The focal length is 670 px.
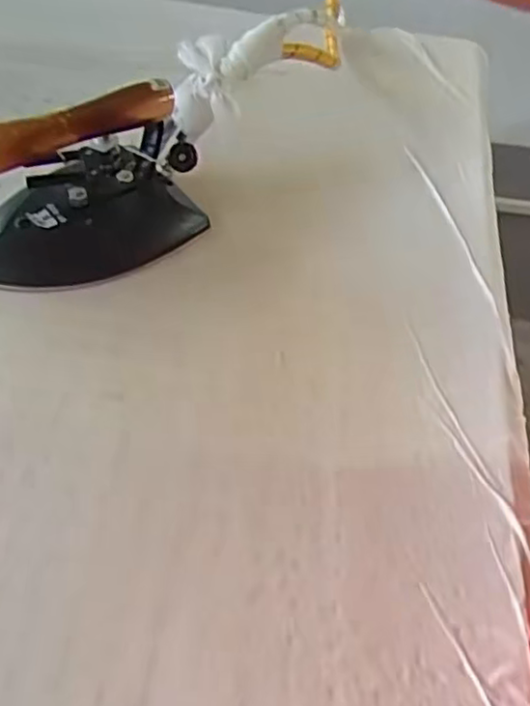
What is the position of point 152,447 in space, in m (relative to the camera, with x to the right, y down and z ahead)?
(-0.078, 0.065, 0.462)

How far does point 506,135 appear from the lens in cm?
131.9

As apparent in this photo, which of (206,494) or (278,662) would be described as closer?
(278,662)

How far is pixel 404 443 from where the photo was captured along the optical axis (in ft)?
1.584

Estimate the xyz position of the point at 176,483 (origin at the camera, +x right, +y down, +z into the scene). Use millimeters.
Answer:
(-60, 88, 451)

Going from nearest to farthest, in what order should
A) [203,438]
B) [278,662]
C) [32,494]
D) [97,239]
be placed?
1. [278,662]
2. [32,494]
3. [203,438]
4. [97,239]

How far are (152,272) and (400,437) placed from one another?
0.237m

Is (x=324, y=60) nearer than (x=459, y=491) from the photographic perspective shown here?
No

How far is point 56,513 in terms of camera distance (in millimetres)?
424

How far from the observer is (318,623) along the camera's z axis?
15.63 inches

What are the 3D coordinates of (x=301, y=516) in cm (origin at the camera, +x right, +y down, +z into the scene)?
(2.4, 10.7, 44.2)

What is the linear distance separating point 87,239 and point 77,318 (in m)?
0.075

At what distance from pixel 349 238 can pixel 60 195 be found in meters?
0.252

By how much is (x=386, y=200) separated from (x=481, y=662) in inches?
15.79

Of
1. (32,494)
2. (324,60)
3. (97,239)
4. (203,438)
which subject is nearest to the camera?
(32,494)

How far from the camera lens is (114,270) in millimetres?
547

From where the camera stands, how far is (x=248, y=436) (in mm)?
478

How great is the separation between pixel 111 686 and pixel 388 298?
1.178 ft

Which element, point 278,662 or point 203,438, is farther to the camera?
point 203,438

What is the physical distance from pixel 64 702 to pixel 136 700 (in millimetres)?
39

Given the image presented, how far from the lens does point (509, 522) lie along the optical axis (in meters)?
0.448

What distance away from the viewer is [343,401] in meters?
0.504

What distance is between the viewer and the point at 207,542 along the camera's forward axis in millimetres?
429
